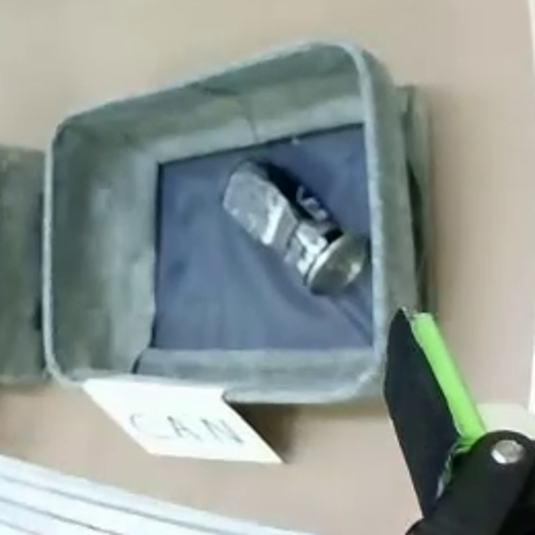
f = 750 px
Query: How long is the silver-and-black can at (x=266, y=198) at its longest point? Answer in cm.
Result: 11.6 centimetres.
